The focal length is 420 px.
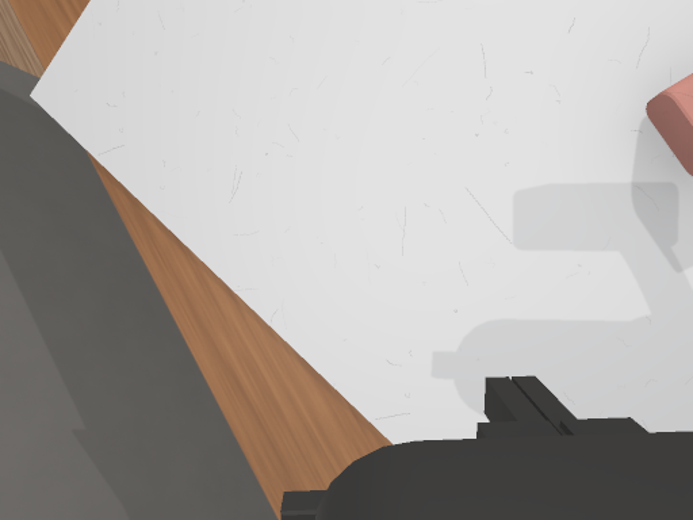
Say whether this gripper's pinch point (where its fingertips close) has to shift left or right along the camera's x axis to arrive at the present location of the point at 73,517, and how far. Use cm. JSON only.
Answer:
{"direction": "left", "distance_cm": 28.8}

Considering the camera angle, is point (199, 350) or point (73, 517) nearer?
point (199, 350)

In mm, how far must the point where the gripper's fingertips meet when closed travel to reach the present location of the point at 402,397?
67

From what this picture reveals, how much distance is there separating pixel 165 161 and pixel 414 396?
166 millimetres

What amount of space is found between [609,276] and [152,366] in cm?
53.7

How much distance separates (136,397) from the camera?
19.67 inches

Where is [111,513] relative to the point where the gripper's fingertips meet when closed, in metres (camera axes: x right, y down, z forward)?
(-0.272, 0.200, 0.272)

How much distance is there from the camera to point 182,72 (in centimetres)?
21.3

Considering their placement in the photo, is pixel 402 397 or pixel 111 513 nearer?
pixel 402 397

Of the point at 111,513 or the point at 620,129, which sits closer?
the point at 620,129

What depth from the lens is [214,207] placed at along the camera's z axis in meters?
0.209

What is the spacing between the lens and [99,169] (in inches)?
8.94

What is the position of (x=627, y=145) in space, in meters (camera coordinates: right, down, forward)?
(0.111, -0.045, 0.168)

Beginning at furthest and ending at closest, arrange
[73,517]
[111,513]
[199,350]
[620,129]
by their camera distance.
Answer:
[111,513], [73,517], [199,350], [620,129]

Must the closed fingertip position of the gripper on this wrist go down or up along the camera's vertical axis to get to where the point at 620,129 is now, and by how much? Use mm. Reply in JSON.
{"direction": "up", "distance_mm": 92}

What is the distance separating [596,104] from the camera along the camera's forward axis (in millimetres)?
170

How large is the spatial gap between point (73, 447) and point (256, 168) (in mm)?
370

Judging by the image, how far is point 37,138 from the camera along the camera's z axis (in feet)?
1.934

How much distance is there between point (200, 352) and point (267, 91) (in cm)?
13.2

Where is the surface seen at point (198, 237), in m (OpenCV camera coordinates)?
(-0.074, -0.011, 0.211)

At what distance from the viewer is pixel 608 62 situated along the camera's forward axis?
169mm

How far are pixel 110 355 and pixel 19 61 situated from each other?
0.909m

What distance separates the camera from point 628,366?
168mm

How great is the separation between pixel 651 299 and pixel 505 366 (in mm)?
61

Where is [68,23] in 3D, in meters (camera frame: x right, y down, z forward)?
(-0.151, -0.129, 0.231)

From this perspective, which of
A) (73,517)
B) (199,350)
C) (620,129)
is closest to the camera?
(620,129)

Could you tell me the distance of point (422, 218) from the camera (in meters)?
0.186
